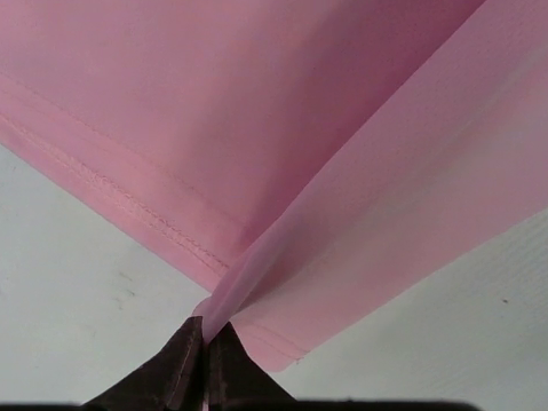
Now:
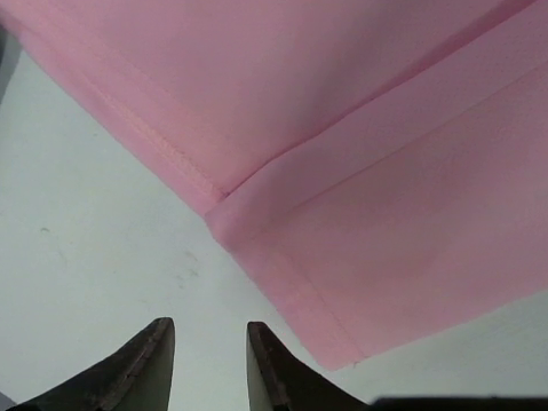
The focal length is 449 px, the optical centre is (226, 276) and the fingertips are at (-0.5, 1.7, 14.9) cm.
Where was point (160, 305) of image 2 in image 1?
[103, 327]
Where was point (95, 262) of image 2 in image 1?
[33, 294]
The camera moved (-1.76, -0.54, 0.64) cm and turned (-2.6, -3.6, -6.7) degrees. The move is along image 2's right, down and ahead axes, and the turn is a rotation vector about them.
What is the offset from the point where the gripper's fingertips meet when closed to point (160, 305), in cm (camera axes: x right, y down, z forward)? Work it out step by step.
Same point in image 1: (103, 327)
Lens distortion: small
Without the rotation = (103, 327) rotated by (2.6, 3.6, 6.7) degrees = (129, 293)
Disparity in x = 129 - 160 = -31 px
Pixels from centre = 129 - 226 = -97 px
Depth = (focal length · move right - pixels from centre · move ahead) / disparity = (449 · (-1.76) - (-97) · 0.64) / (-31) = (-790.24 - (-62.08)) / (-31) = -728.16 / (-31) = 23.5 cm
Right of the camera = (x - centre x) · depth / focal length = (160 - 226) · 23.5 / 449 = -3.5 cm
Down from the camera = (y - centre y) · depth / focal length = (305 - 276) · 23.5 / 449 = 1.5 cm
From the fingertips = (right, down, depth) - fingertips = (-3.5, 1.5, 23.5) - (-0.5, 1.7, 14.9) = (-3.0, -0.2, 8.6) cm
Between the fingers? no
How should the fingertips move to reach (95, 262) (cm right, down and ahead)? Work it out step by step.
Same point in image 1: (33, 294)
Lens distortion: small
Without the rotation = (33, 294) rotated by (2.6, 3.6, 6.7) degrees = (66, 253)
Disparity in x = 66 - 95 = -29 px
Pixels from centre = 66 - 226 = -160 px
Depth = (focal length · move right - pixels from centre · move ahead) / disparity = (449 · (-1.76) - (-160) · 0.64) / (-29) = (-790.24 - (-102.4)) / (-29) = -687.84 / (-29) = 23.7 cm
Right of the camera = (x - centre x) · depth / focal length = (95 - 226) · 23.7 / 449 = -6.9 cm
Down from the camera = (y - centre y) · depth / focal length = (262 - 276) · 23.7 / 449 = -0.7 cm
From the fingertips = (right, down, depth) - fingertips = (-6.9, -0.7, 23.7) - (-0.5, 1.7, 14.9) = (-6.4, -2.4, 8.8) cm
Between the fingers? no
